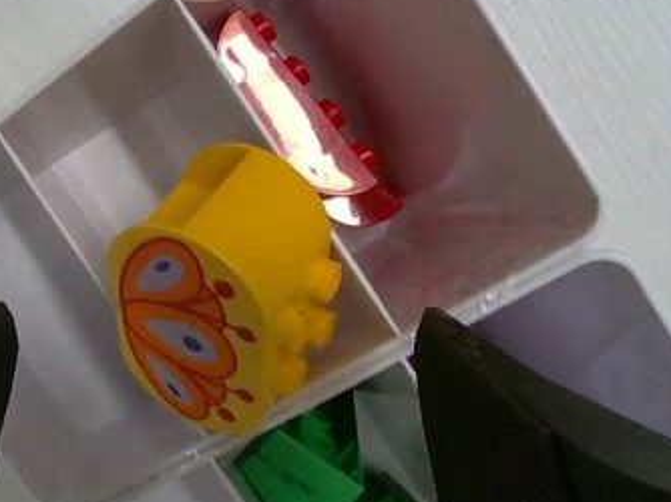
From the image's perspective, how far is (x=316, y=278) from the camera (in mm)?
170

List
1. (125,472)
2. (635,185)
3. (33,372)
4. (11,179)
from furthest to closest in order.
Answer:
(635,185) → (33,372) → (11,179) → (125,472)

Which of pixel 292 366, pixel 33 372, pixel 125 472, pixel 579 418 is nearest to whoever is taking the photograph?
pixel 579 418

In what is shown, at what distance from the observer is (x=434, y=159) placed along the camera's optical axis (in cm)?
22.6

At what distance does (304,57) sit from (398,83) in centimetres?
5.8

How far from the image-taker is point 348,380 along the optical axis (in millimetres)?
183

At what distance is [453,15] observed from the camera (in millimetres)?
171

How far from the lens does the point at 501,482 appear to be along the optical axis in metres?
0.103

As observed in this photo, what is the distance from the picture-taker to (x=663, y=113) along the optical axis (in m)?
0.324

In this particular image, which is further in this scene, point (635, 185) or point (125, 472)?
point (635, 185)

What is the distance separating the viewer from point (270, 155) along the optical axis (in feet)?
0.546

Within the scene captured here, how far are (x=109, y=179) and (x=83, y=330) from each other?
54 millimetres

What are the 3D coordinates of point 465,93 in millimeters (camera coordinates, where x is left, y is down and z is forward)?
(-30, -37, 187)

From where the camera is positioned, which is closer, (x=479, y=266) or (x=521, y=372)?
(x=521, y=372)

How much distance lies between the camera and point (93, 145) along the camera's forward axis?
269 millimetres

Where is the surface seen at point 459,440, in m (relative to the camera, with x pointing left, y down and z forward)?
(-0.018, 0.028, 0.121)

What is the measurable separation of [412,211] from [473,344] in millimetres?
137

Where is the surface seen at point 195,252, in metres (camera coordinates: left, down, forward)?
(0.027, 0.000, 0.148)

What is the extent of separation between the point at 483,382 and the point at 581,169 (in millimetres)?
73

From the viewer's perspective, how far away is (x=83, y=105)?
21.6 centimetres

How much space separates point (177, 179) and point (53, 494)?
11.6cm

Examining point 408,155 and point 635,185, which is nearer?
point 408,155

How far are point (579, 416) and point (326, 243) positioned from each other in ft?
0.279
